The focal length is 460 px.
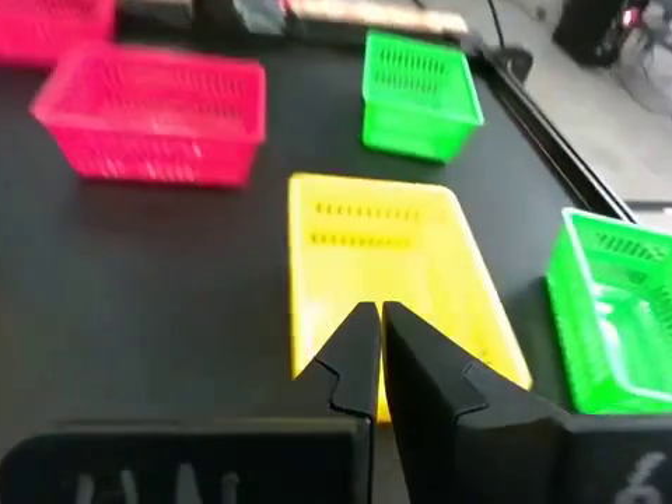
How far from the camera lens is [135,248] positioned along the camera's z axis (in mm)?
317

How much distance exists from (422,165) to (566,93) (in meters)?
2.715

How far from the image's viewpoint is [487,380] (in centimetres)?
6.9

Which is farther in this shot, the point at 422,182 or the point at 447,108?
the point at 447,108

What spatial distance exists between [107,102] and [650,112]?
3.199 metres

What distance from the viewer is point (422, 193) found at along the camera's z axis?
31.2cm

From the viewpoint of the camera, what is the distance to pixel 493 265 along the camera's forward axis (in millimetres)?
368

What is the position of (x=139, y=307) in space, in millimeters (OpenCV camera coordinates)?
(-122, 34, 287)

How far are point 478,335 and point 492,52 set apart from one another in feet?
1.630

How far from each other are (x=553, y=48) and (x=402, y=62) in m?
3.213

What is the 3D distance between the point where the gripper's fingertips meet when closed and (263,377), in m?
0.179

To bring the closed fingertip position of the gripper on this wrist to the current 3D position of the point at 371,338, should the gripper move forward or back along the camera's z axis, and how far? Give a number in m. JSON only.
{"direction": "back", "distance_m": 0.024}

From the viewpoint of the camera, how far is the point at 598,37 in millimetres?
2955

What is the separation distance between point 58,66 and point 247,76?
0.656ft

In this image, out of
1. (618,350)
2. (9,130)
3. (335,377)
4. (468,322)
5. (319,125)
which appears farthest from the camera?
(319,125)

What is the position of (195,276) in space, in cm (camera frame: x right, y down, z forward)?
(-9.4, 1.6, 31.0)

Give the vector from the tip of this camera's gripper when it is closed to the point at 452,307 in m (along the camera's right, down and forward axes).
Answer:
(0.061, 0.017, 0.180)

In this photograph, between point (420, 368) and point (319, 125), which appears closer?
point (420, 368)

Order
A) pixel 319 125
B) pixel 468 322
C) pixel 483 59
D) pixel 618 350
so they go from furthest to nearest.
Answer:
pixel 483 59
pixel 319 125
pixel 618 350
pixel 468 322

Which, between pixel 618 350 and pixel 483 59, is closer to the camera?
pixel 618 350

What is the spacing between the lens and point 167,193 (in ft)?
1.174

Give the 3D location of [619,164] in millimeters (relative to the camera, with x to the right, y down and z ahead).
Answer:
(1409, -435, 2231)

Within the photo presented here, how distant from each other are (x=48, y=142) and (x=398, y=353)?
0.393 metres

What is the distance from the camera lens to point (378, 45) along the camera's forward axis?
49.6 cm

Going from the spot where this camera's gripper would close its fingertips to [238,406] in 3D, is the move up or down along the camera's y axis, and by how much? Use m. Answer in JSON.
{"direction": "down", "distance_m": 0.068}

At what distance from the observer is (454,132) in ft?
1.380

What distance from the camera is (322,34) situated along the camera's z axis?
58.0 cm
